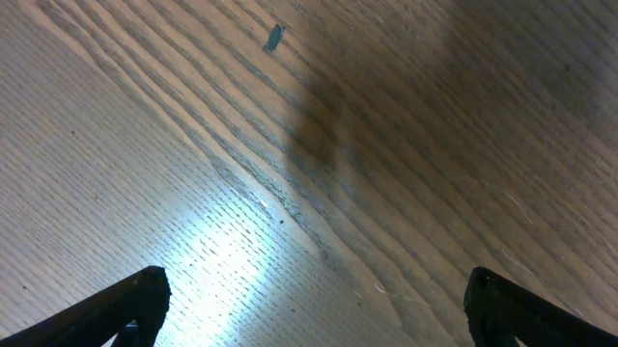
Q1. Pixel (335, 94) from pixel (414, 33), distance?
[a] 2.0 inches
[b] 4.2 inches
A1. a

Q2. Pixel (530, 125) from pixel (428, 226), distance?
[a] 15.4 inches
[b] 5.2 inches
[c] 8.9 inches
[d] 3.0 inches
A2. d

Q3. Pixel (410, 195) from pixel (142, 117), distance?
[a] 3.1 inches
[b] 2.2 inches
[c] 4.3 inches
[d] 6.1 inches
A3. d

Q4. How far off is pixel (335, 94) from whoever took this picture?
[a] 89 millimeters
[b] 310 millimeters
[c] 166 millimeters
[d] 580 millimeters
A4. c

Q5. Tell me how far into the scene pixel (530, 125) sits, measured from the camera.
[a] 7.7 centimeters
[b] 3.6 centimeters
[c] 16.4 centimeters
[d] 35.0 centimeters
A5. c

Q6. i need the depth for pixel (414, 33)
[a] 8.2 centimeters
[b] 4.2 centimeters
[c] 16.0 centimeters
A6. c

